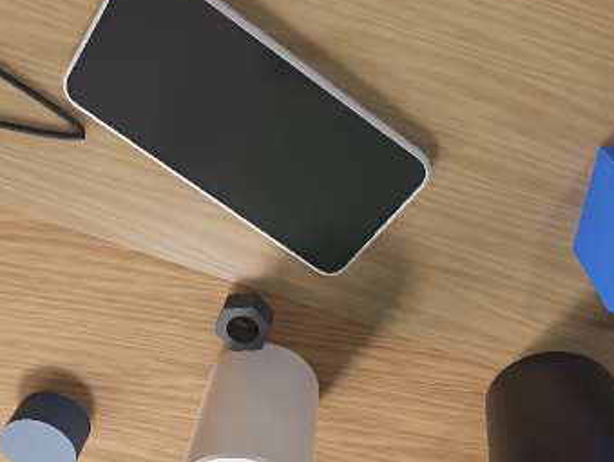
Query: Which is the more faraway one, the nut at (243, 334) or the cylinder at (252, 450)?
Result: The nut.
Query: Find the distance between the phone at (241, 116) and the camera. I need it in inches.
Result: Roughly 10.8 inches.
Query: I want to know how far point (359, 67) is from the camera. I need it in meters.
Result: Roughly 0.269 meters.
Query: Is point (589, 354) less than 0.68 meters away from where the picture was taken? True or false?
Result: True.
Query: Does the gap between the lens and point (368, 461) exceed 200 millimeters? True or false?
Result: True.
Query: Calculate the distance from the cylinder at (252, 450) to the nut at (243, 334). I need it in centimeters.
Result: Roughly 7.0 centimeters.
